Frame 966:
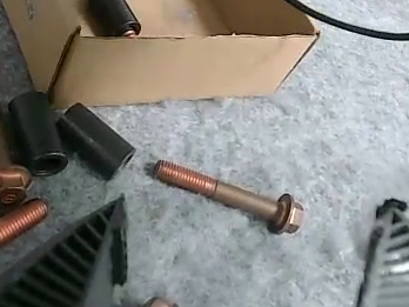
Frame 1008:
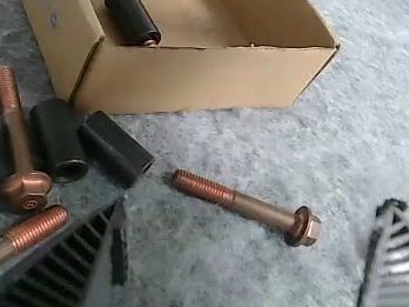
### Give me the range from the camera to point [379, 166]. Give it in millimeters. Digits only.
342

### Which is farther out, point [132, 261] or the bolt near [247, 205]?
bolt near [247, 205]

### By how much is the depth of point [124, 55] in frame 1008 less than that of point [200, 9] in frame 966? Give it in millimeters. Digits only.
128

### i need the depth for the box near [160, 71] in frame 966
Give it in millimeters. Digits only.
256

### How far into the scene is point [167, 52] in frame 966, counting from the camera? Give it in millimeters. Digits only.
245

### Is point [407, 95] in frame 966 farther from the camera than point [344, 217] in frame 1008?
yep

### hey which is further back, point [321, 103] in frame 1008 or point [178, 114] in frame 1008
point [321, 103] in frame 1008

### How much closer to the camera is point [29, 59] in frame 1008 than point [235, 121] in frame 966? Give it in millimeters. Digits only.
45

